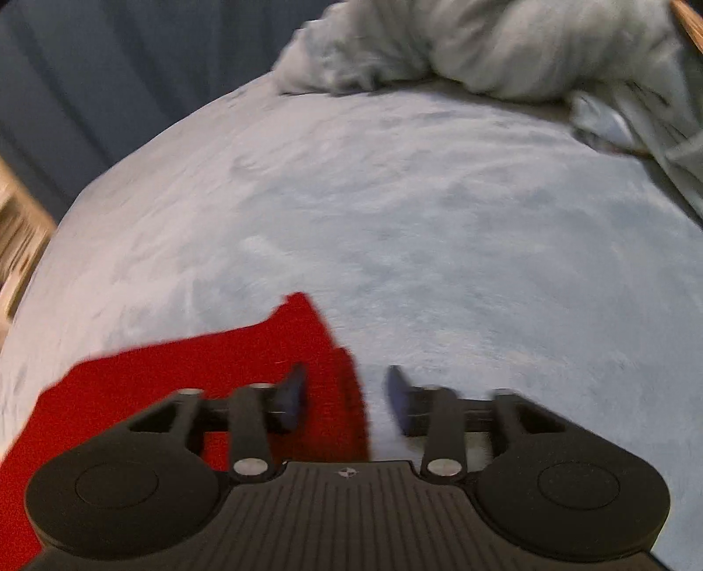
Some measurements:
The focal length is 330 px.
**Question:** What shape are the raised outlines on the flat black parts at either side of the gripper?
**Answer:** The outlines are round.

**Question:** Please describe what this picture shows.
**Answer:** A black gripper is positioned over a pale, blue-grey surface on which a piece of red fabric lies, with bunched grey cloth at the top and a dark backdrop behind.

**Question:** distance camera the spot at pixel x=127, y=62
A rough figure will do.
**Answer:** 25 in

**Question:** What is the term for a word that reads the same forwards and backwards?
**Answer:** A palindrome

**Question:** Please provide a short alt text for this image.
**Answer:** Gripper above red cloth on pale surface

